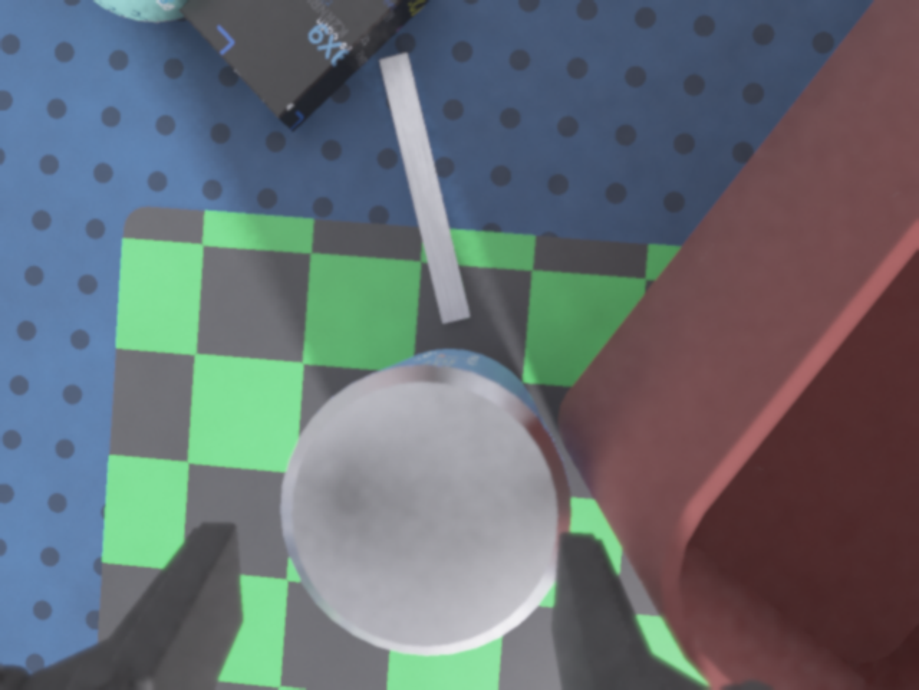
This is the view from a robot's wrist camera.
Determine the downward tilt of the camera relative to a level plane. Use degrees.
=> 87 deg
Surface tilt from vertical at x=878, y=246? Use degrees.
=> 0 deg
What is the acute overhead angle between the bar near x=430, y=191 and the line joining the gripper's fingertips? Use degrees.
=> 75 deg
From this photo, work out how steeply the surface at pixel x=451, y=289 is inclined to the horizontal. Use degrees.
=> 0 deg
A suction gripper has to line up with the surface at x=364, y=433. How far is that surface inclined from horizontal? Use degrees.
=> 0 deg
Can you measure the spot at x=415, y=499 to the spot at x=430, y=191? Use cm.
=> 14.2 centimeters
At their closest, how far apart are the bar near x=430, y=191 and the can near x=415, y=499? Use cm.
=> 1.0 centimeters
